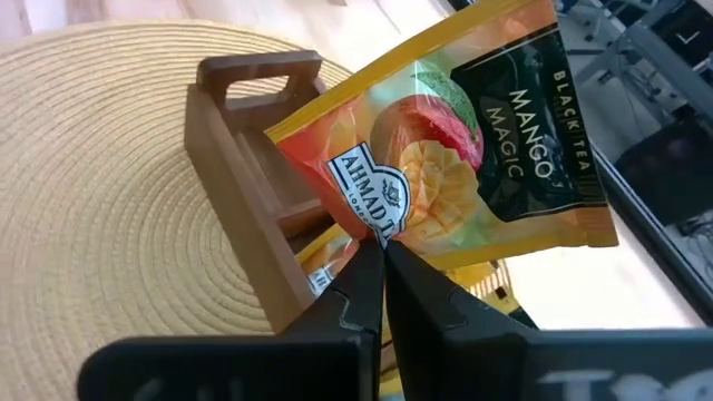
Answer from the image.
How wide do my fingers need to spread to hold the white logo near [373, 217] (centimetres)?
1.9 cm
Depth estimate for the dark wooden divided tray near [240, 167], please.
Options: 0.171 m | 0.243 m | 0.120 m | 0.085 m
0.171 m
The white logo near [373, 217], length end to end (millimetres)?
29 mm
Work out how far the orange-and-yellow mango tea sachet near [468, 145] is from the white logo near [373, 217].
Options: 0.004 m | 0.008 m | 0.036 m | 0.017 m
0.036 m
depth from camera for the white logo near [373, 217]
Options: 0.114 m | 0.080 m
0.114 m
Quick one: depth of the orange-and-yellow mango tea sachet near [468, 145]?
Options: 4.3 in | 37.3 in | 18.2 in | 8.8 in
4.3 in
